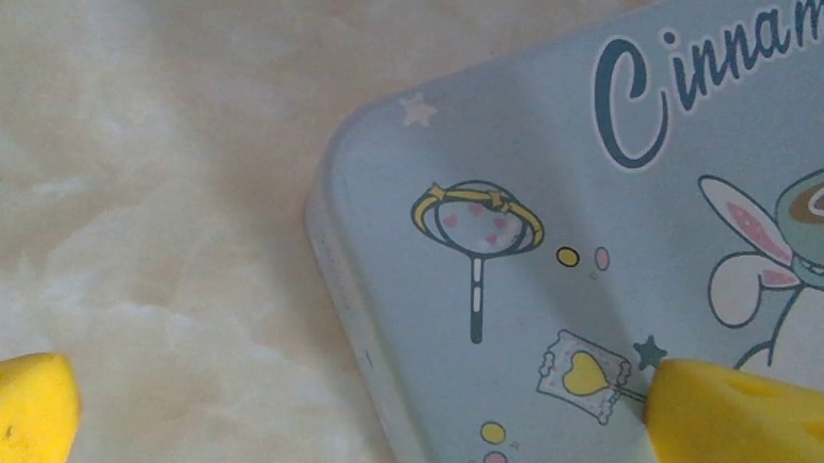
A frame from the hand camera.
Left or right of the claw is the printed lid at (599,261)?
right
